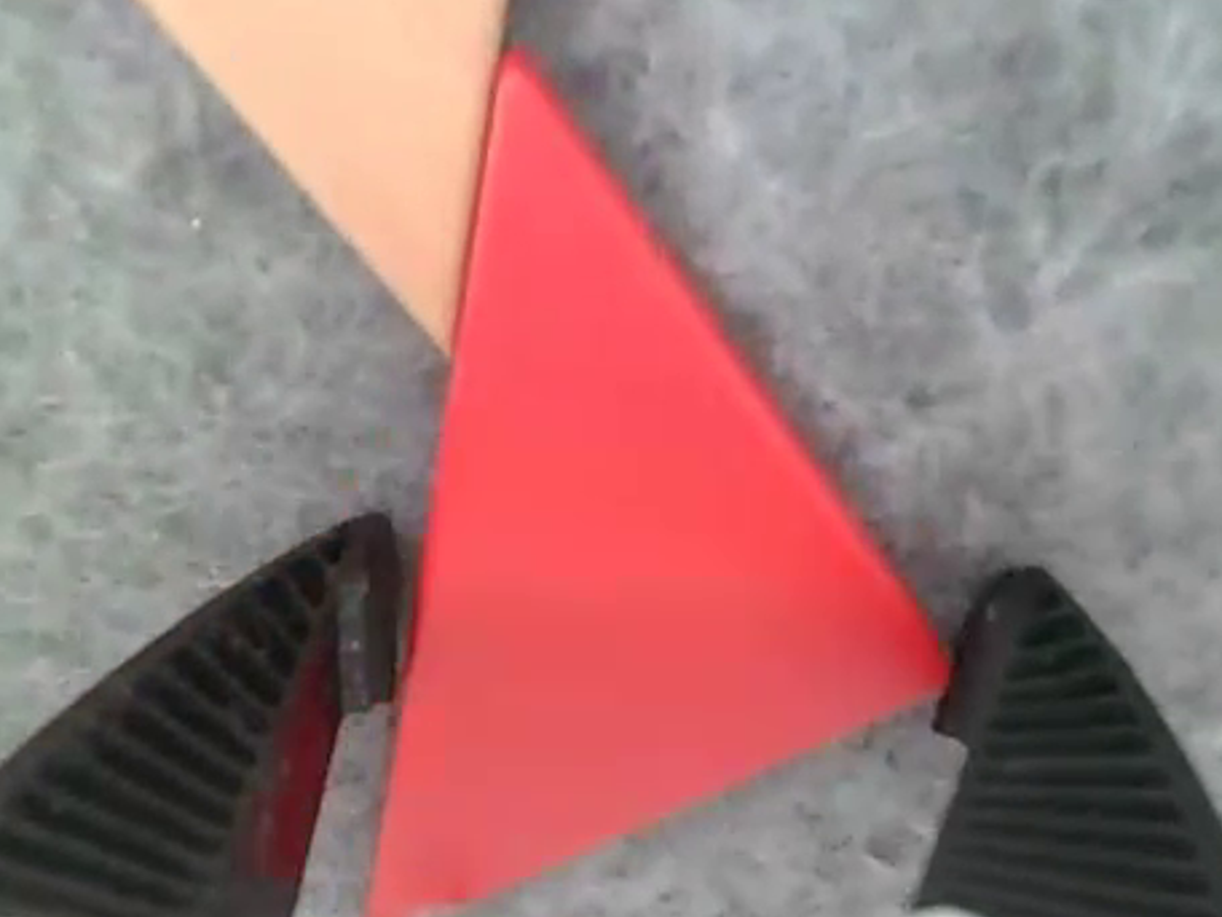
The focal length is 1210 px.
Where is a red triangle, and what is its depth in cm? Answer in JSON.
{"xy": [663, 615], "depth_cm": 10.9}
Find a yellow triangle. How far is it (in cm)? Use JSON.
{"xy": [341, 12], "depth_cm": 8.4}
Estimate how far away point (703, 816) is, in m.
0.13
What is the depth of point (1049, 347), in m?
0.10
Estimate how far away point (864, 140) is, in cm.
9.4
